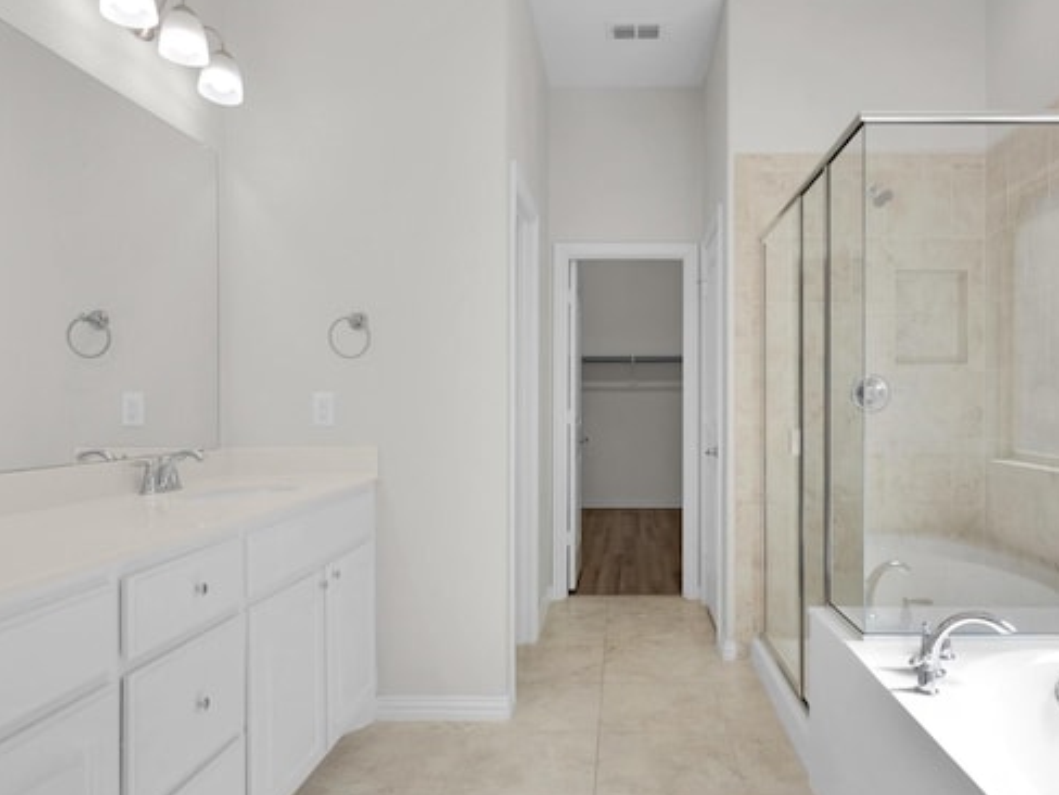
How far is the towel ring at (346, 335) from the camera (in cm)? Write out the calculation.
Edges: (351, 311), (351, 360)
True span ≈ 17.5 cm
Span in the image = 360 - 311 = 49 px
Focal length ≈ 730 px
Distance from the camera = focal length · true span / span in the image = 730 · 17.5 / 49 = 260.7 cm
